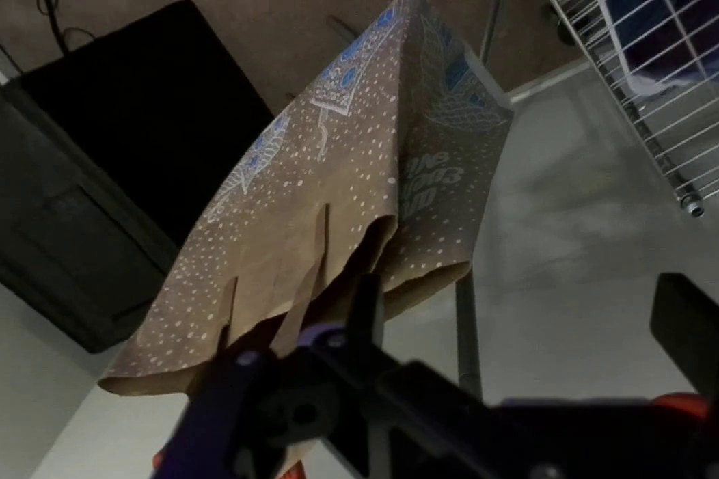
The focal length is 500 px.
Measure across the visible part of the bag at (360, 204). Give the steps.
Actual span ~ 39.0 cm
Opposite edges: (174, 391), (489, 76)
Span in the image = sqrt((489 - 174)**2 + (391 - 76)**2) = 445 px
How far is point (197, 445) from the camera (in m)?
0.083
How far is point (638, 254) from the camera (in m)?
0.828
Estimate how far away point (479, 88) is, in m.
0.481
